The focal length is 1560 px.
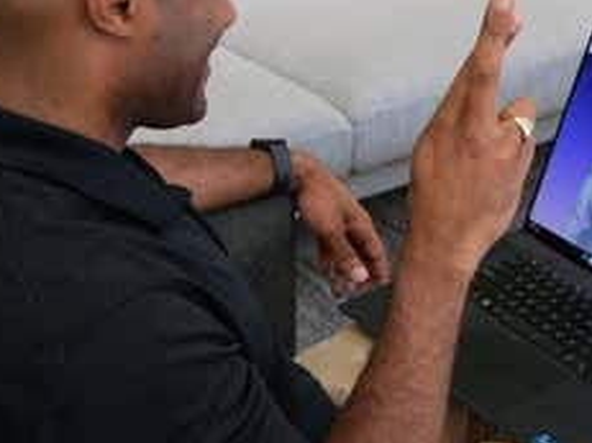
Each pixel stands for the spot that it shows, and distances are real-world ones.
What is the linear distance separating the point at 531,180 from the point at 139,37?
83.6 inches

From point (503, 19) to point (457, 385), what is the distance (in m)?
0.55

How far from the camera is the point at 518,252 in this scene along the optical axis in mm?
1848

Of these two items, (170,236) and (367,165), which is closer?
(170,236)

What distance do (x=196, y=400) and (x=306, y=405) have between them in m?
0.30

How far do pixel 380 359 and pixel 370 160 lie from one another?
152 cm

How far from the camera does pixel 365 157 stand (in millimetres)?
2676

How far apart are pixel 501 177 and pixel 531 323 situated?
1.89 ft

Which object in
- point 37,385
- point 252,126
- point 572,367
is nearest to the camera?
point 37,385

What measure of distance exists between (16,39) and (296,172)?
0.67m

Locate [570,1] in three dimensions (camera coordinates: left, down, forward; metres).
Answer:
(-0.53, -0.43, 3.01)

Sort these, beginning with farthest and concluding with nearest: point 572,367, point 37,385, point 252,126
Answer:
point 252,126
point 572,367
point 37,385

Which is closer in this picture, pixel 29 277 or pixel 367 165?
pixel 29 277

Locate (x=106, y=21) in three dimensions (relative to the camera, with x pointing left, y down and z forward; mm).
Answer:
(137, -145, 1132)

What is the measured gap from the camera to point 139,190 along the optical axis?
3.71ft

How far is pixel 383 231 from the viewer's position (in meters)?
2.94

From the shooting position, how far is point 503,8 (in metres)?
1.17

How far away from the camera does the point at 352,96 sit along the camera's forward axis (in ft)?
8.71

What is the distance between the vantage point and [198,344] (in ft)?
3.40

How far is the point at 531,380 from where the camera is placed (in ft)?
5.31

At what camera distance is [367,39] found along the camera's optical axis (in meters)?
2.82

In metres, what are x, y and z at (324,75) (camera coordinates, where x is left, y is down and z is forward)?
(-0.05, -0.25, 2.71)
